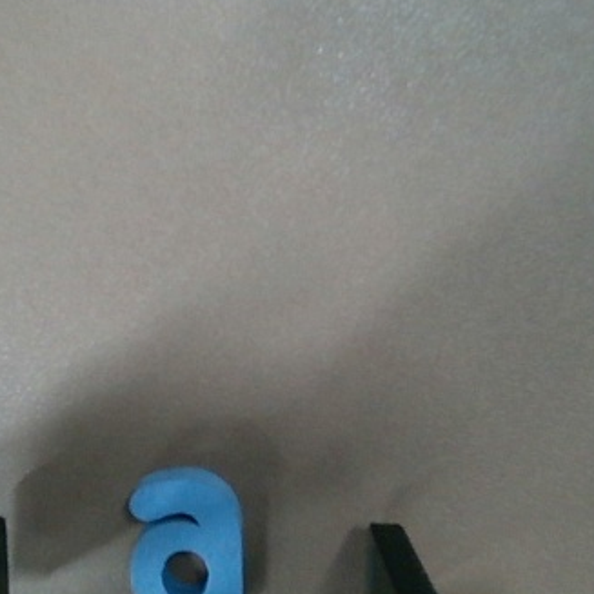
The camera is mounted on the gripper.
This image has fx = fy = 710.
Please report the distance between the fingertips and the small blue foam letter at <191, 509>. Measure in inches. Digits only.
1.0
